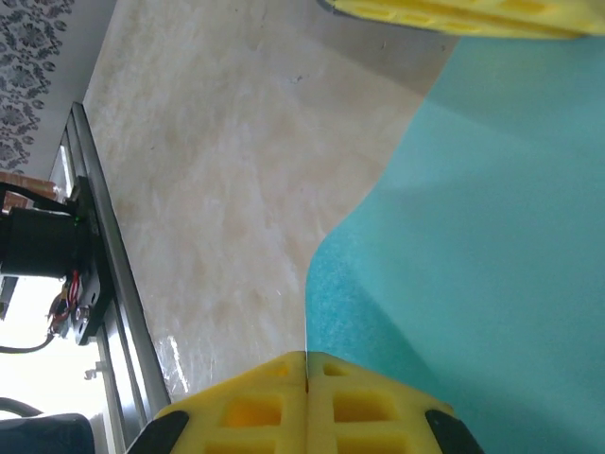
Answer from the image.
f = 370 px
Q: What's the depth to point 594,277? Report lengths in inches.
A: That's 3.2 inches.
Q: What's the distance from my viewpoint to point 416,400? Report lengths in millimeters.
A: It's roughly 67 millimeters from the lens.
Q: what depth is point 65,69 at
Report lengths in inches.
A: About 20.9 inches from the camera.
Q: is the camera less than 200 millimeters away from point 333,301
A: Yep.
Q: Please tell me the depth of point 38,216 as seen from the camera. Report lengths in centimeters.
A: Approximately 32.8 centimeters.
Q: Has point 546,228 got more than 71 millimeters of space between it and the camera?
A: Yep.
